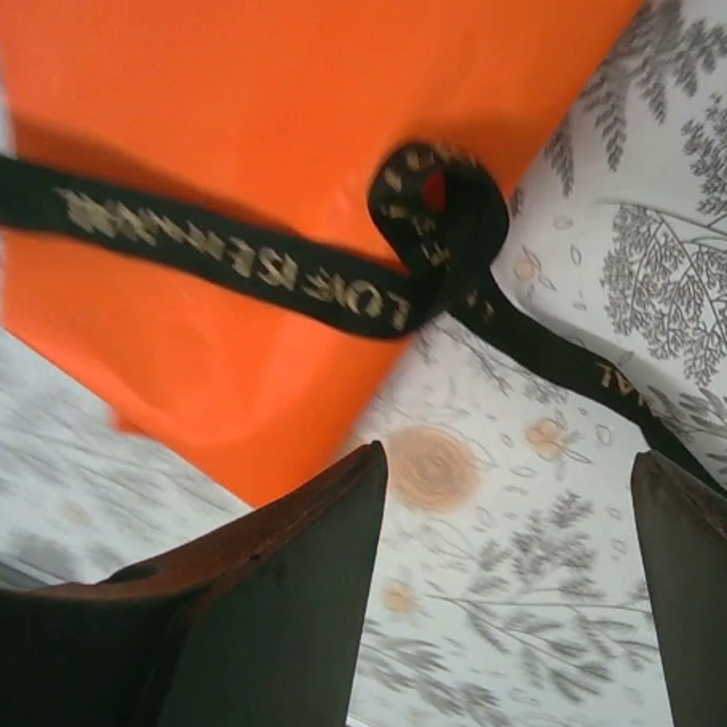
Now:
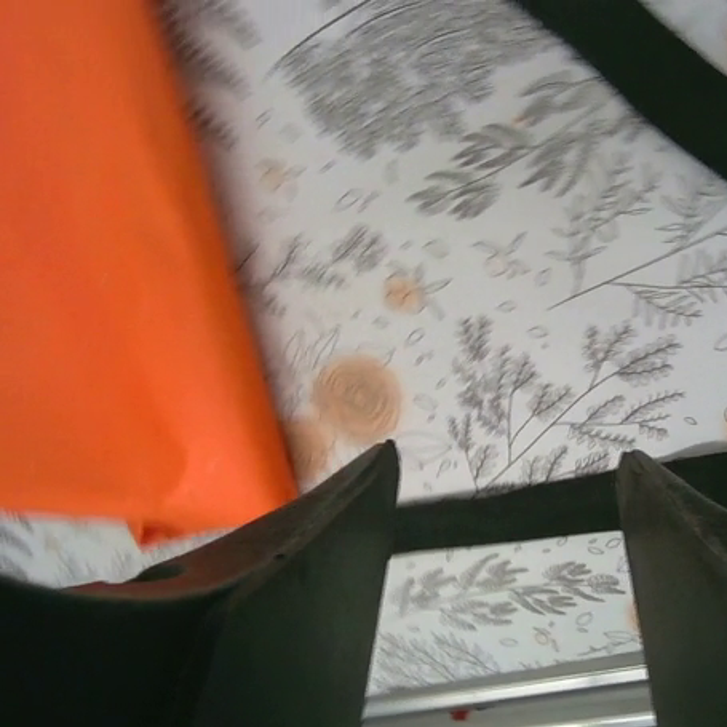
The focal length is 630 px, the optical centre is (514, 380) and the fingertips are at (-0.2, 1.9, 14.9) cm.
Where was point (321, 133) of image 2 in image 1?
[601, 281]
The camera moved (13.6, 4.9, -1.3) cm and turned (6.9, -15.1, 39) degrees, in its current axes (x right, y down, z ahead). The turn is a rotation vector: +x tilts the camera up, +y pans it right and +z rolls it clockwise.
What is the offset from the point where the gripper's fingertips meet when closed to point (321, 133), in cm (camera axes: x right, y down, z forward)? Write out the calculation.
Same point in image 1: (601, 281)
Lens distortion: small
Corrected for the turn = (601, 281) rotated by (-6.9, 15.1, -39) degrees = (702, 259)
Shift in x = 702 - 321 = 381 px
Pixels from centre = 702 - 514 = 188 px
Depth = (focal length · move right - pixels from centre · move ahead) / shift = (630 · 13.6 - 188 · (-1.3)) / 381 = (8568 - (-244.4)) / 381 = 8812.4 / 381 = 23.1 cm
Right of the camera = (x - centre x) · depth / focal length = (321 - 514) · 23.1 / 630 = -7.1 cm
Down from the camera = (y - centre y) · depth / focal length = (133 - 380) · 23.1 / 630 = -9.1 cm
From the fingertips = (right, down, depth) - fingertips = (-7.1, -9.1, 23.1) - (-0.2, 1.9, 14.9) = (-6.9, -11.0, 8.2) cm
Is that point where the fingertips would close? no
